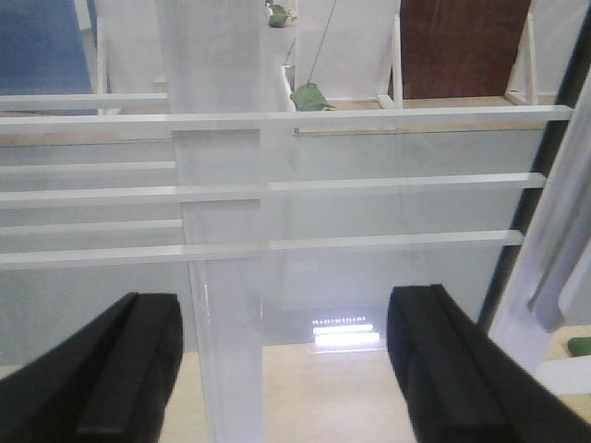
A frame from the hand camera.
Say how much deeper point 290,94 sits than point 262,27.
0.057 m
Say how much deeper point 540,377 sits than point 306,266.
0.127 m
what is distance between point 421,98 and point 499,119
0.066 m
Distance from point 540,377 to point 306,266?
0.367 m
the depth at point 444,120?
0.374 m
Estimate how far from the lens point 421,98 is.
0.408 m
